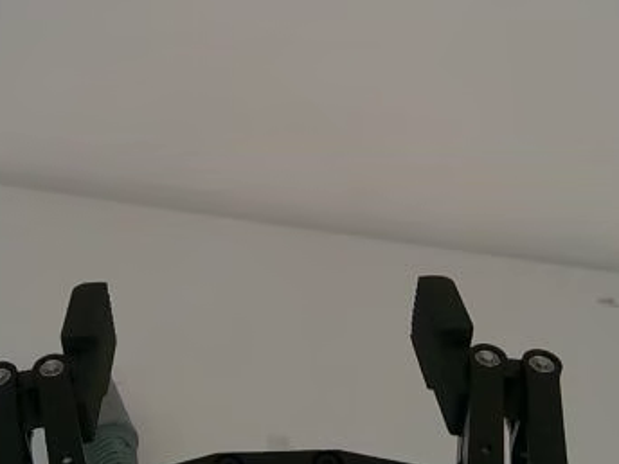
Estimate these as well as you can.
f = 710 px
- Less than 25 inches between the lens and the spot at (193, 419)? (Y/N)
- Y
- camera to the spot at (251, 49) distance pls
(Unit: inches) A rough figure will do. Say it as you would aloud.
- seventeen inches
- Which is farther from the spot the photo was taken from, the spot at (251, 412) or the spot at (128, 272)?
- the spot at (128, 272)
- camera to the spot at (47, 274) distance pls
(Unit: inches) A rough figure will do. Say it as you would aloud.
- fifteen inches
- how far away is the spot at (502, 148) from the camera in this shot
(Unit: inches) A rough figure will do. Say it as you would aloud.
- sixteen inches
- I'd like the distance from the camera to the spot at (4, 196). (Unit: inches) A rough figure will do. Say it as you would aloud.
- eighteen inches
